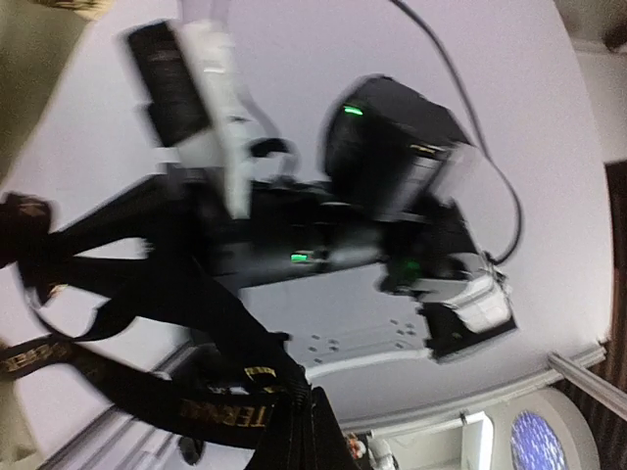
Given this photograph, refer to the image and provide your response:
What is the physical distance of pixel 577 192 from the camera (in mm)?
582

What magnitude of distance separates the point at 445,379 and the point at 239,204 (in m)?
0.657

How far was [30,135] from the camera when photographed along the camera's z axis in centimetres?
17.1

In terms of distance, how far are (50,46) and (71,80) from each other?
128mm

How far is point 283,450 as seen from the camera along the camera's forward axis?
6.0 cm

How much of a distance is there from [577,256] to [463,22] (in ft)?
1.943

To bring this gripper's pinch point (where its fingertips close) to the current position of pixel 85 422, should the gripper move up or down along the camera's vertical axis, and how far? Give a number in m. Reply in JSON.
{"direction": "down", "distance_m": 0.126}

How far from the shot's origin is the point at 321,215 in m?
0.181

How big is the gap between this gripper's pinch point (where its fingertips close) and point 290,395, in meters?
0.013

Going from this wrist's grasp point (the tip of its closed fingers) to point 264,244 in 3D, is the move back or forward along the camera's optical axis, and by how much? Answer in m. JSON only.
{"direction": "forward", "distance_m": 0.070}

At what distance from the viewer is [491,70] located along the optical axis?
0.597 meters

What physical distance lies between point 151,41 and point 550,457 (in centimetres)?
326.3

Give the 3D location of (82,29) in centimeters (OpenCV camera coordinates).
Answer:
(-18.3, -16.4, 19.8)

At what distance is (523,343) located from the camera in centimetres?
59.9

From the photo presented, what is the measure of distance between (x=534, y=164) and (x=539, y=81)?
204 millimetres

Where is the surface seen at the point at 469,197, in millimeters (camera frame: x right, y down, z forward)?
(322, -63, 599)

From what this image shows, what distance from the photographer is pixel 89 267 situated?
14.6cm

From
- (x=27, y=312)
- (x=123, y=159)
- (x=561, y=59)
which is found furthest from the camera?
(x=561, y=59)

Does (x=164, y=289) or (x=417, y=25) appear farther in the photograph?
(x=417, y=25)

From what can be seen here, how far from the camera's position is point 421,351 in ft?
1.301

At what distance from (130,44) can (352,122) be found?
0.328 feet

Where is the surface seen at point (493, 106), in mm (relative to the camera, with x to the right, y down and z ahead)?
(399, -262, 600)

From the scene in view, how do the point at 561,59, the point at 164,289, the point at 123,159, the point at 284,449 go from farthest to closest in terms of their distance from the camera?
the point at 561,59 → the point at 123,159 → the point at 164,289 → the point at 284,449

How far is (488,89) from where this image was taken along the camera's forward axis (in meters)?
0.599

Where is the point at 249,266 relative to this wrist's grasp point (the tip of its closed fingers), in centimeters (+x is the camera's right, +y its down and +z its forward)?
(-2.8, -3.3, 7.0)

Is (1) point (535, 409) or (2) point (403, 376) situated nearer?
(2) point (403, 376)

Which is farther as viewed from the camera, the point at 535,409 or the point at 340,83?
the point at 535,409
